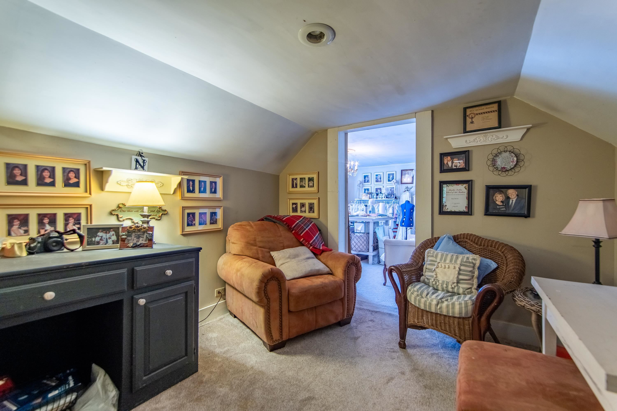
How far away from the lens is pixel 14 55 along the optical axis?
134cm

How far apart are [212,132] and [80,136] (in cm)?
98

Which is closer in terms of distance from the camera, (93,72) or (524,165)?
(93,72)

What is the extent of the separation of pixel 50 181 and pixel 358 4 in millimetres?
2168

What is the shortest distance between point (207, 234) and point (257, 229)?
53cm

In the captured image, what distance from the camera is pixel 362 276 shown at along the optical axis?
14.3 ft

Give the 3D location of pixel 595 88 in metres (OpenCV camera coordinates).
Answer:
(1.64, -0.67, 1.47)

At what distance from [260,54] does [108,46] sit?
881 mm

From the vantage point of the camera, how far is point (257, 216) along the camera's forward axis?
341 centimetres

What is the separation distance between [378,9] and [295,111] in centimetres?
152

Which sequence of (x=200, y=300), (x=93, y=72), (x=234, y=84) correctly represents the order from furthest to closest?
(x=200, y=300)
(x=234, y=84)
(x=93, y=72)

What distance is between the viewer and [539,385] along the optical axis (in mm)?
927

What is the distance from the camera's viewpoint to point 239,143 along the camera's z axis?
112 inches

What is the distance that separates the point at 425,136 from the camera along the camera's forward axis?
2725 mm

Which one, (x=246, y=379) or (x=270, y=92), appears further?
(x=270, y=92)

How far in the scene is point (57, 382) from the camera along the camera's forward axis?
1.50 metres

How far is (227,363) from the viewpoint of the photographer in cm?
198

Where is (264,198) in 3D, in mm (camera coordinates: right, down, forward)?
(-606, -95, 3516)

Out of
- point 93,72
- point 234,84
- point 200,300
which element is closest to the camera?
point 93,72

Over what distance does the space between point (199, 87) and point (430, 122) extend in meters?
2.25

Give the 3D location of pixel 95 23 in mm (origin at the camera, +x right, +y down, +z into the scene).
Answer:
(-1137, -973, 1380)

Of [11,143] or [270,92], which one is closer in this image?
[11,143]

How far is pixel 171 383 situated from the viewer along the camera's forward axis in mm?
1718
